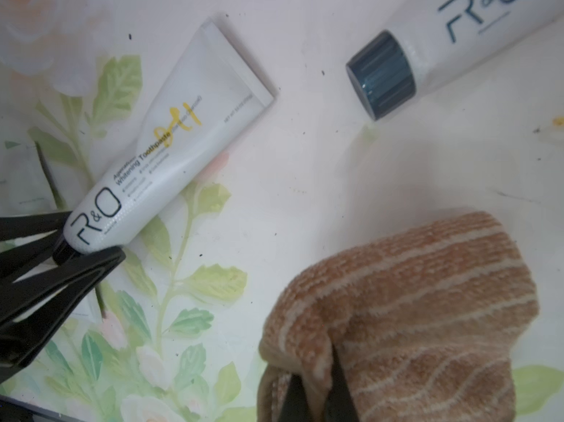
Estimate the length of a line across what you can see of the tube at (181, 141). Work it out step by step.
Physical size ≈ 14.0 cm
Edge pixels: (109, 246), (240, 57)
Size in pixels = √((240 − 109)² + (246 − 57)²) = 230 px
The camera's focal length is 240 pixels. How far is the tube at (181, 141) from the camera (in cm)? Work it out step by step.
Depth = focal length × physical size / size in pixels = 240 × 14.0 / 230 = 14.6 cm
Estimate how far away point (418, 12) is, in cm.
9.7
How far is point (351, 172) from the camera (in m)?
0.135
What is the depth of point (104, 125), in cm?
16.7
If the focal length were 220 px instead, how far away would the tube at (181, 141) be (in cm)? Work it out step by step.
Depth = focal length × physical size / size in pixels = 220 × 14.0 / 230 = 13.4 cm
